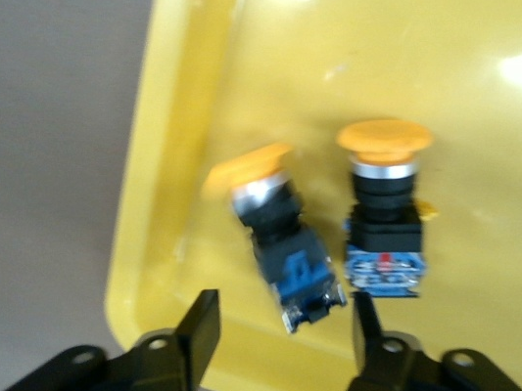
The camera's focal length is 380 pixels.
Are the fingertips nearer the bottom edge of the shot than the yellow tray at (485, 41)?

Yes.

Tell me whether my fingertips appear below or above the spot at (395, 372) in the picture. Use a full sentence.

The fingertips appear above the spot at (395, 372) in the picture.

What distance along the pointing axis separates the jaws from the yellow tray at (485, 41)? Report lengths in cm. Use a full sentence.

The approach-axis offset between the TCP and the yellow tray at (485, 41) is 1.3 cm.

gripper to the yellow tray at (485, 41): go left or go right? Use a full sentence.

With respect to the fingers, the yellow tray at (485, 41) is located on the right.

